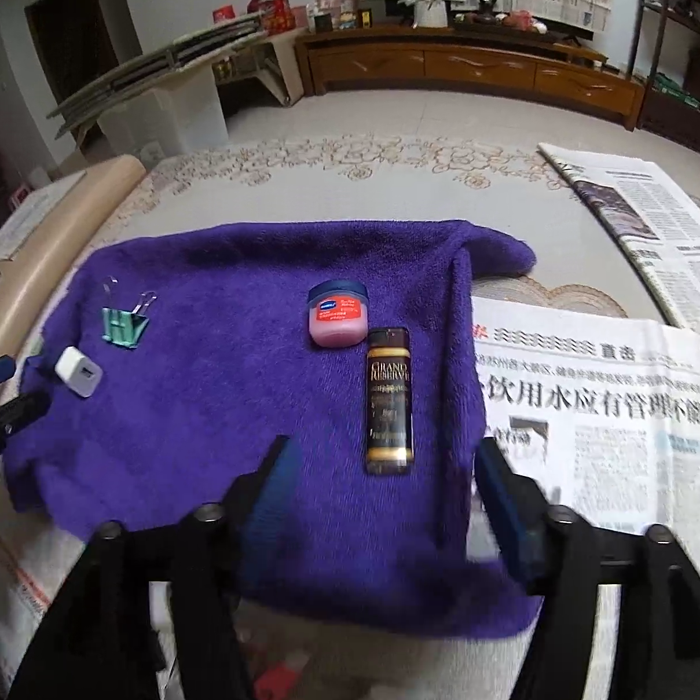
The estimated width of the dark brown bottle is 22mm.
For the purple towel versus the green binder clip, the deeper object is the green binder clip.
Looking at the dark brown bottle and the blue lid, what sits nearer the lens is the dark brown bottle.
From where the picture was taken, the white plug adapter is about 184mm away.
